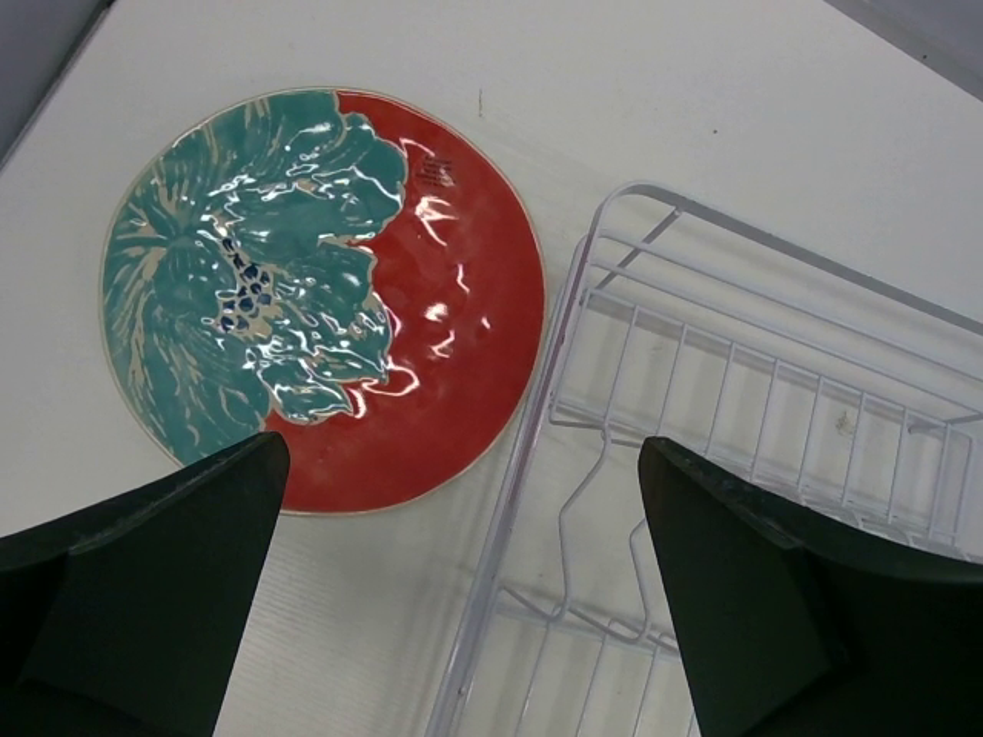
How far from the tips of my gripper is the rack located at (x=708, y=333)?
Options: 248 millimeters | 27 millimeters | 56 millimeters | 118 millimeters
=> 248 millimeters
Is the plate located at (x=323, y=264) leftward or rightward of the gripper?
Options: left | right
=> left
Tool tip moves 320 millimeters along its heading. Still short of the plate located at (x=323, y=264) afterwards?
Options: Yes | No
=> No
